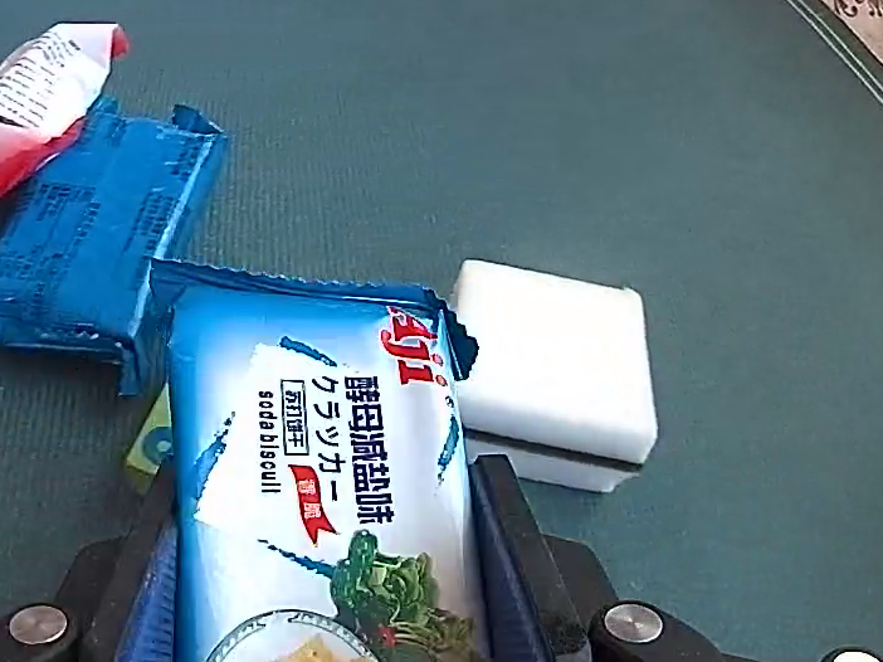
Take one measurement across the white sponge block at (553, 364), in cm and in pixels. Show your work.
True size ≈ 5.1 cm
Edges: (531, 481), (571, 278)
Size in pixels = sqrt((571 - 531)^2 + (481 - 278)^2) = 207 px
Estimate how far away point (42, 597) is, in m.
0.147
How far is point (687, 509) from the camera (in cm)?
18.1
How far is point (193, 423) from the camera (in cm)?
11.2
